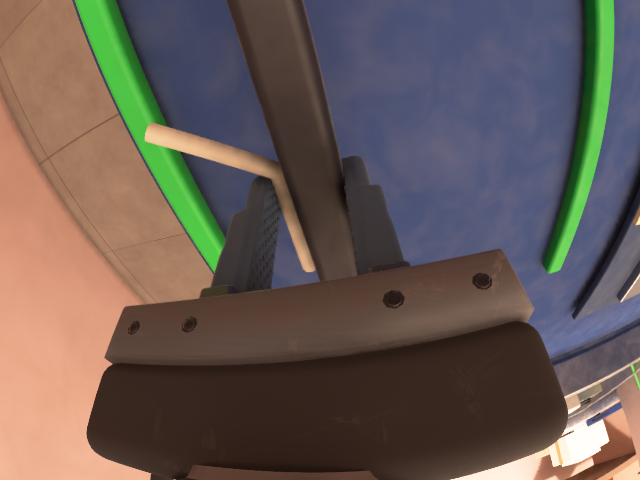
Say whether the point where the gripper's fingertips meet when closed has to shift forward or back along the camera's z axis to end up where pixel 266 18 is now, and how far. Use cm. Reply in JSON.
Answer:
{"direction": "back", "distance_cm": 7.0}

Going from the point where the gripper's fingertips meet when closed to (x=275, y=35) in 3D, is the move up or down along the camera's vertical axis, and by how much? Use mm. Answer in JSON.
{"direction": "up", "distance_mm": 40}

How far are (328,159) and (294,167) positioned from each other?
0.047ft

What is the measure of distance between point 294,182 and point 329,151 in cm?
2.1

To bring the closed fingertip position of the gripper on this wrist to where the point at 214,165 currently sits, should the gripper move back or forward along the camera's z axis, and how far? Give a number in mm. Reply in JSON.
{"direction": "forward", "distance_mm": 90}

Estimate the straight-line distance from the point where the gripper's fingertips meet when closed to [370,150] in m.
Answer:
0.10

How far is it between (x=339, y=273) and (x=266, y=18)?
0.424 ft

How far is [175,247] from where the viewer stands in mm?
1320

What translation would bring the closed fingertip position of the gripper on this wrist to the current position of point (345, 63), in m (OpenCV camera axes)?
(0.023, -0.095, 0.036)

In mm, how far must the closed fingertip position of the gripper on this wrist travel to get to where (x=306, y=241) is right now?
31

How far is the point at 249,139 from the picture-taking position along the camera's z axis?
0.23 meters

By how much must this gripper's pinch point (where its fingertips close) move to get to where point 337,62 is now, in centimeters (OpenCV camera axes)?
(1.7, -9.5, 3.6)

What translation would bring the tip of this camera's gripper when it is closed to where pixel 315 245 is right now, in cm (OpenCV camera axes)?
(0.3, 3.2, 0.0)

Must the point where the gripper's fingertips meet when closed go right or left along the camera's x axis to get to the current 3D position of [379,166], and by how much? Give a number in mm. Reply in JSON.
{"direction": "right", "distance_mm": 55}

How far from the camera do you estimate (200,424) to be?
0.05 m

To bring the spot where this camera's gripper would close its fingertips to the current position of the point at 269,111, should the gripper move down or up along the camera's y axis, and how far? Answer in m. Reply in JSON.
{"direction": "up", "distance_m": 0.019}

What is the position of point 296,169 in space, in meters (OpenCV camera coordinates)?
(-0.010, -0.029, 0.123)

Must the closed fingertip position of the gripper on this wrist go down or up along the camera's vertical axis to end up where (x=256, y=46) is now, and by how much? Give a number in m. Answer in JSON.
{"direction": "up", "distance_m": 0.037}

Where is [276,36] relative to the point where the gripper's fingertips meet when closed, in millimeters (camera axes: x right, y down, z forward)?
(-10, -40, -66)

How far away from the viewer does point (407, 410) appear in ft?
0.14
